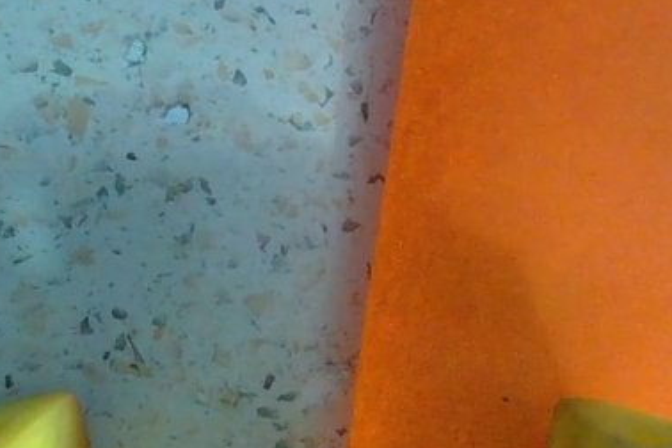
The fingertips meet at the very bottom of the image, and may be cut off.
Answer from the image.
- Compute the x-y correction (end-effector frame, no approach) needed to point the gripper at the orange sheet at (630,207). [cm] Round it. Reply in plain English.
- Slide 5 centimeters right and 2 centimeters up.
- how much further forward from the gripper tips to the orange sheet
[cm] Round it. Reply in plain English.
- 3 centimeters ahead.
